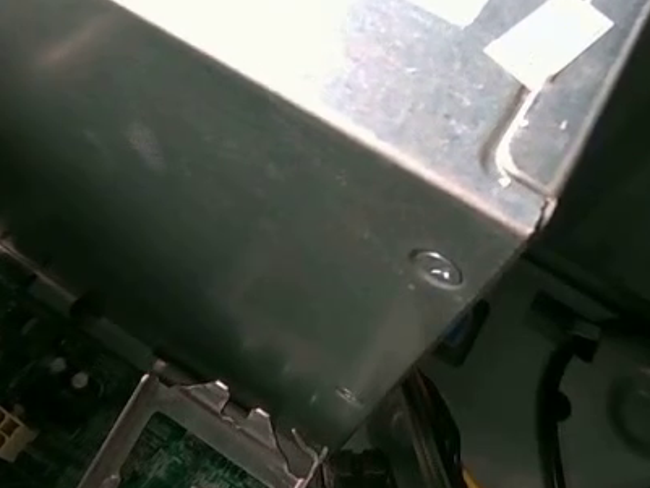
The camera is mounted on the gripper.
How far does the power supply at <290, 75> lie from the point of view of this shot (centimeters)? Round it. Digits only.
6
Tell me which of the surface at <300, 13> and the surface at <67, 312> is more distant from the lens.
surface at <67, 312>
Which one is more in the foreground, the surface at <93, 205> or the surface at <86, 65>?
surface at <86, 65>
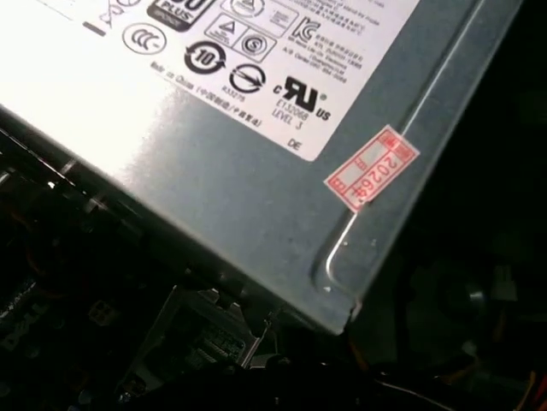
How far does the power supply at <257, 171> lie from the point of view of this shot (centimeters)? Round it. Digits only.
5
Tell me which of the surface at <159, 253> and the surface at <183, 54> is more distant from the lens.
surface at <159, 253>
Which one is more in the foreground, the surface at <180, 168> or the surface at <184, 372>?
surface at <180, 168>
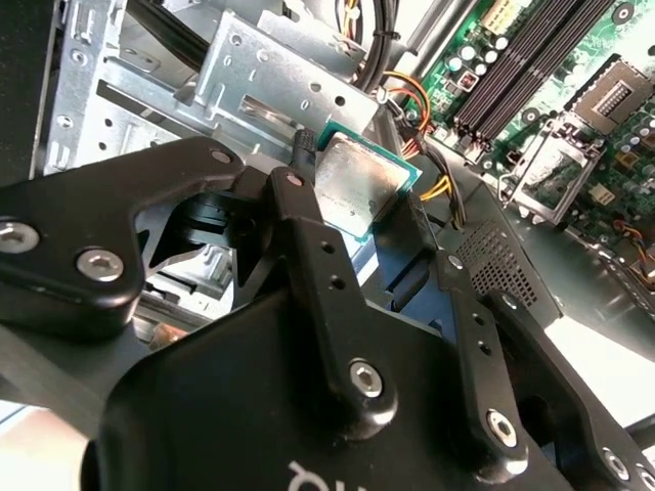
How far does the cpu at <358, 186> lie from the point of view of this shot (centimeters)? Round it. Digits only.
15
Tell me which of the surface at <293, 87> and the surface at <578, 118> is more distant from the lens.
surface at <578, 118>
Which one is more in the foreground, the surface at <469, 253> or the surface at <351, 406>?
surface at <351, 406>
